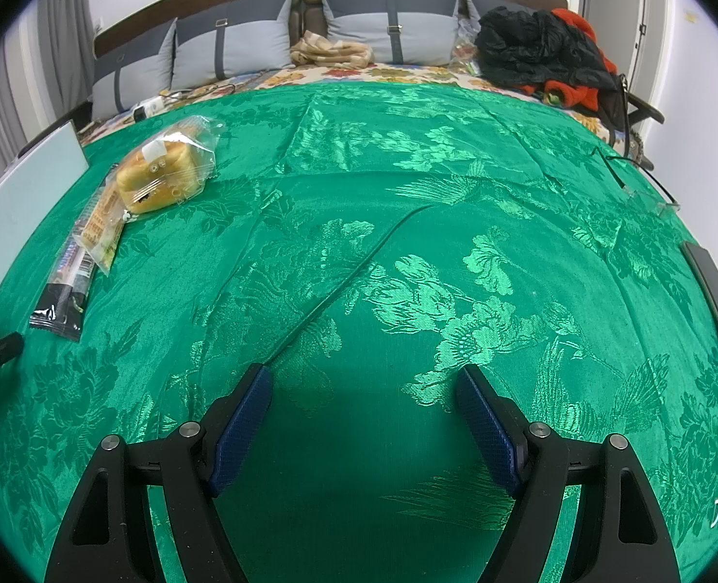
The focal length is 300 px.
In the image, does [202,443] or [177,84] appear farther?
[177,84]

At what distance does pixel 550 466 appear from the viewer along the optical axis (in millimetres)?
54

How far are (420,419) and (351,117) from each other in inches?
12.29

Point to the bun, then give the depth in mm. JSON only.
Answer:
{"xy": [158, 178], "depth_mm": 178}

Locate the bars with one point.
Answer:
[81,255]

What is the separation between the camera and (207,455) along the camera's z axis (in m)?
0.063

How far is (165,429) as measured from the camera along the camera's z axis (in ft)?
0.330

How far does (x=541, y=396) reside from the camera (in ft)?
0.359

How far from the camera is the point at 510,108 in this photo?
1.185 ft

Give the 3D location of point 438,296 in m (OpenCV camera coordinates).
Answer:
(0.039, 0.002, 0.144)

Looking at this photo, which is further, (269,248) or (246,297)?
(269,248)

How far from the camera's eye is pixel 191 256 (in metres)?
0.166

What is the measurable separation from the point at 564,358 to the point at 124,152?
22.23 inches

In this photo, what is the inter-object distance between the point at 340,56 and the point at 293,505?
1.174 meters

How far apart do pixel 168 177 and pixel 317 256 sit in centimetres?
14.0

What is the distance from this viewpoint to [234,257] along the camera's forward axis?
16.3 centimetres

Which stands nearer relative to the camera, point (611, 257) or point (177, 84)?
point (611, 257)

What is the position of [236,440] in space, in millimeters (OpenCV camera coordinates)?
(-36, 44, 75)

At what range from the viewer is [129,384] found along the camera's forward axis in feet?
0.372
